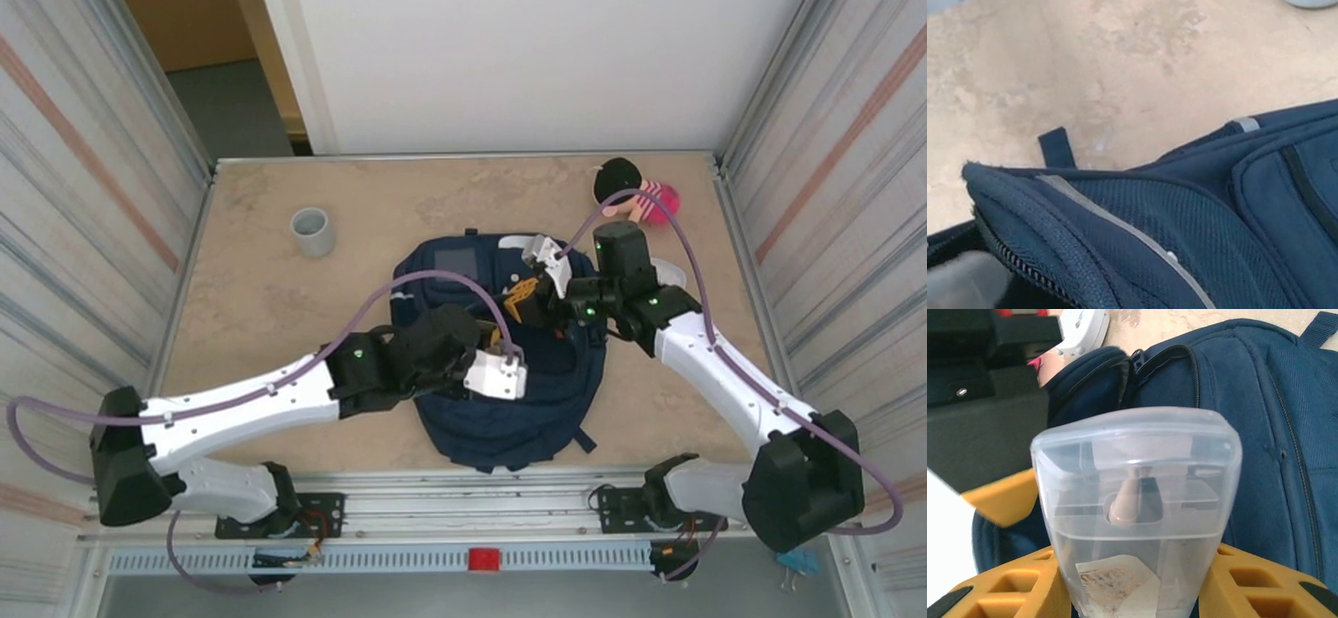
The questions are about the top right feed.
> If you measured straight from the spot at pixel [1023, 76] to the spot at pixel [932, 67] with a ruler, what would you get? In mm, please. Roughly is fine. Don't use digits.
One hundred twenty-two millimetres
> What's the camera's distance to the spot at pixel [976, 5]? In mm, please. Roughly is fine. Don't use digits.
Six hundred forty-three millimetres
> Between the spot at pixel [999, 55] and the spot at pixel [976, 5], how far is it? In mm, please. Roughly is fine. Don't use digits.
One hundred twenty-four millimetres
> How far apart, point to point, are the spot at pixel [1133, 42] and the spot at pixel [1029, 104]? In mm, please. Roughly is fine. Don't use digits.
One hundred twenty-one millimetres
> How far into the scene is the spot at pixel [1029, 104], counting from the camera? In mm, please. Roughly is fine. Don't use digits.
Four hundred ninety-three millimetres
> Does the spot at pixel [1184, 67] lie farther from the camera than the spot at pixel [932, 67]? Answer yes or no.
No
